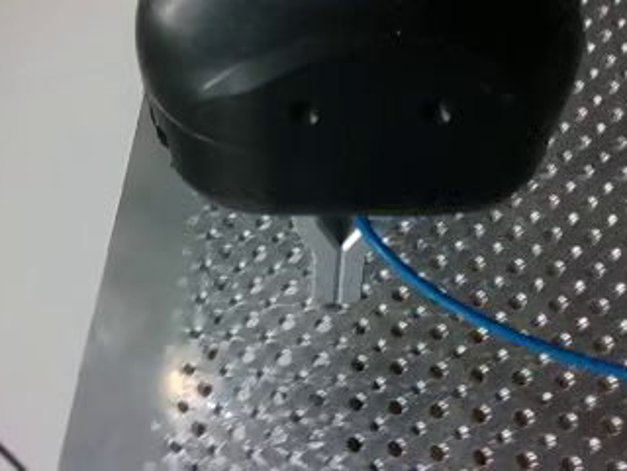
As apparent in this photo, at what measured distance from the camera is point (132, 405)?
311mm

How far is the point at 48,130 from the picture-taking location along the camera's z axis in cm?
39.9

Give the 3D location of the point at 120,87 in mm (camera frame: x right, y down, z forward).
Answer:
(-134, -103, 411)

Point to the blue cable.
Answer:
(494, 328)

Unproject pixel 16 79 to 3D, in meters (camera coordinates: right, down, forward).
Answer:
(-0.212, -0.111, 0.421)

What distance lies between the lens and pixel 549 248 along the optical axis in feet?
1.070

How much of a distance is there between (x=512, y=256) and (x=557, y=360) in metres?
0.059

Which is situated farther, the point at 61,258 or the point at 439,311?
the point at 61,258

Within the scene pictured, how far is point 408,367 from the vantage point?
30.7cm

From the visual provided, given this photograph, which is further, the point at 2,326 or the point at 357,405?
the point at 2,326

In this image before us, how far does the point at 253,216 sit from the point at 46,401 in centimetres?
15.3

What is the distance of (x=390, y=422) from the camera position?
0.296m

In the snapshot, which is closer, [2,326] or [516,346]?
[516,346]

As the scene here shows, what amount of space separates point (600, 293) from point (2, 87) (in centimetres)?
40.6

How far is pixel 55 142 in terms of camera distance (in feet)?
1.291

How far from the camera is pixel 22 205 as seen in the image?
0.373m

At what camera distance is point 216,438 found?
11.85 inches

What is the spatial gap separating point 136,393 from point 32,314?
82 mm
